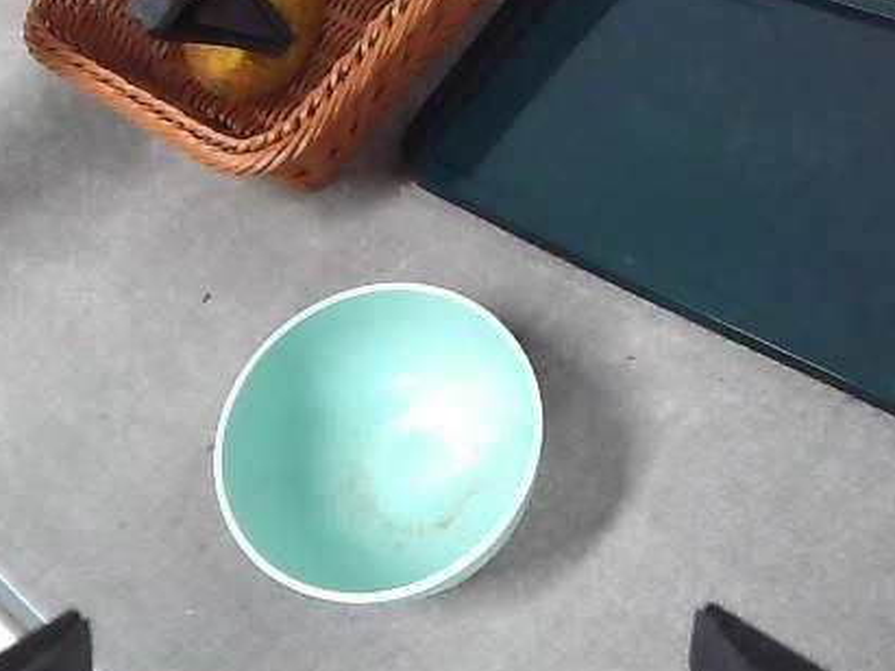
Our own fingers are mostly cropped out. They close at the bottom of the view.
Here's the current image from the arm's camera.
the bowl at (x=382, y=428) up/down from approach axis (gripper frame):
8 centimetres down
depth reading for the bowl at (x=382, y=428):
40 centimetres
